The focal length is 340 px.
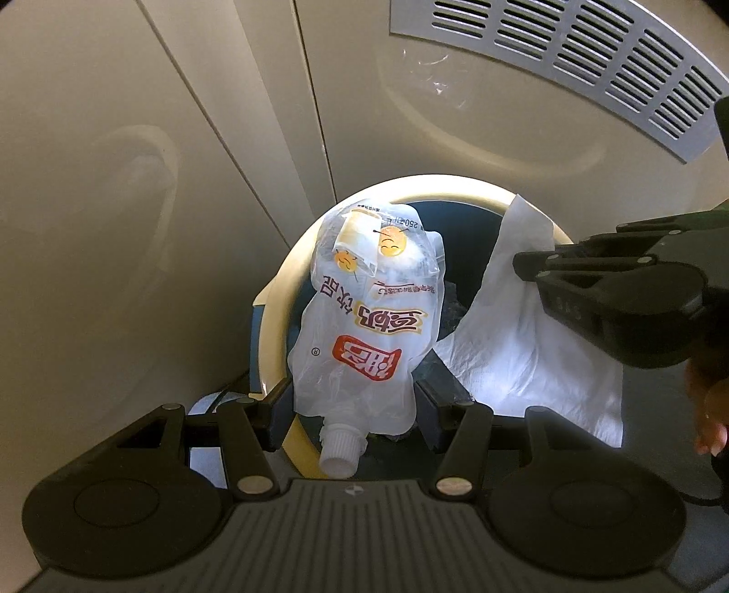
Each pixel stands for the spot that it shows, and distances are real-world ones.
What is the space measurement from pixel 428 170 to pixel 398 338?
0.229 m

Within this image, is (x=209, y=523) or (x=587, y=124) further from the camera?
(x=587, y=124)

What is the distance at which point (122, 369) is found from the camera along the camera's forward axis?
8.59 inches

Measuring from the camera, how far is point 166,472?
0.187ft

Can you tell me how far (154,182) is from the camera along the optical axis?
200 mm

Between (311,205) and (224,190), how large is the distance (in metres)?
0.184

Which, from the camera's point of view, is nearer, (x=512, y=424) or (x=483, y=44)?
(x=512, y=424)

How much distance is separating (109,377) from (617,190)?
44.1 cm

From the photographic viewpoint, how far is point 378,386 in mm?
136

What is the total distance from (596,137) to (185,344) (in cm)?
40.6

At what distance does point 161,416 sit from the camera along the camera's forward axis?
84 mm

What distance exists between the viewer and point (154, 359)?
0.260 metres

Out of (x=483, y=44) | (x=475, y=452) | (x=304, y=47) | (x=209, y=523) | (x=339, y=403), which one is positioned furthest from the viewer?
(x=304, y=47)

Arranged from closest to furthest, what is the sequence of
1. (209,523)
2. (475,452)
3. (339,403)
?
(209,523) → (475,452) → (339,403)

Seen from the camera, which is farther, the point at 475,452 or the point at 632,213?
the point at 632,213

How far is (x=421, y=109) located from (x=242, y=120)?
0.165 m

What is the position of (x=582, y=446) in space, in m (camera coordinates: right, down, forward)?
(0.059, 0.037, 0.071)

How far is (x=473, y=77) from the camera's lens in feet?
0.627

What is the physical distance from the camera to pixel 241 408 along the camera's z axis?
0.101m

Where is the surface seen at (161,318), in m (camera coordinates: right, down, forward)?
(-0.174, 0.011, 0.260)

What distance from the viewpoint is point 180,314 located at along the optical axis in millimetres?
285

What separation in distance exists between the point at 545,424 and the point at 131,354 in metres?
0.278

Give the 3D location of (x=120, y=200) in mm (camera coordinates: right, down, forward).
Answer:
(-157, -68, 174)
